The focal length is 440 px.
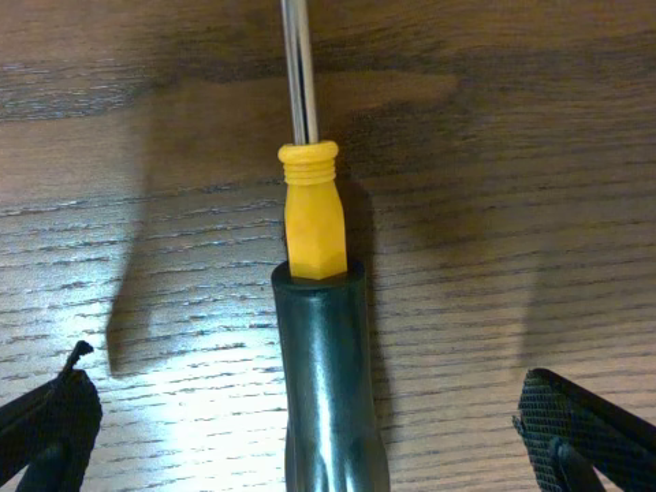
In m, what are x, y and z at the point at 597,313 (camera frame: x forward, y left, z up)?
(0.101, -0.060, -0.015)

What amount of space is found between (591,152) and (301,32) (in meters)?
0.06

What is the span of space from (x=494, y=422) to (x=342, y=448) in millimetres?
44

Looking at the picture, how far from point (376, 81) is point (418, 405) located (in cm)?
7.4

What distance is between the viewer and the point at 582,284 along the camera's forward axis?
0.324 feet

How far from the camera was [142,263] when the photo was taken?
0.09m

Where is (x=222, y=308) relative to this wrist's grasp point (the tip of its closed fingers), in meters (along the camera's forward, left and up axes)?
(0.002, 0.018, 0.021)

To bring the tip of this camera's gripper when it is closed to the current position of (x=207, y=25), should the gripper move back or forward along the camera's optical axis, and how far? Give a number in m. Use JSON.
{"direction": "back", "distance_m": 0.017}

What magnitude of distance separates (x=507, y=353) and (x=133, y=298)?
85mm

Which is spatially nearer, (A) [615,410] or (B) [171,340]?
(A) [615,410]

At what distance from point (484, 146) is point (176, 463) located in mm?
105

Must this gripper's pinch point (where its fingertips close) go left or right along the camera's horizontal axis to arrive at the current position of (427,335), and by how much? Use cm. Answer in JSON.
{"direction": "right", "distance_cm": 2.7}

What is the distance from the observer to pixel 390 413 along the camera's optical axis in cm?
10.8

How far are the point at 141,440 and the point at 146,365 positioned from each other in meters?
0.02

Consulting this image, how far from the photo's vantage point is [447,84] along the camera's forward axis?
8.3cm

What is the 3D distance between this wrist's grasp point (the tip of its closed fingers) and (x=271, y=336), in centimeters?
1.7

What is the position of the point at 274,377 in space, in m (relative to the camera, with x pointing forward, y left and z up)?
(0.104, 0.013, -0.031)

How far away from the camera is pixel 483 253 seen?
3.75 inches

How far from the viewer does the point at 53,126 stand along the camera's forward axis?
8.2cm

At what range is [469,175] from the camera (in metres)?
0.09

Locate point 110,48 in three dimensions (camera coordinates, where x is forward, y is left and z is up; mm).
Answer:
(78, 39, 36)

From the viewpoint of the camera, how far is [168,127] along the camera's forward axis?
8.3 cm

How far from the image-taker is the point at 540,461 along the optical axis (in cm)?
8.9
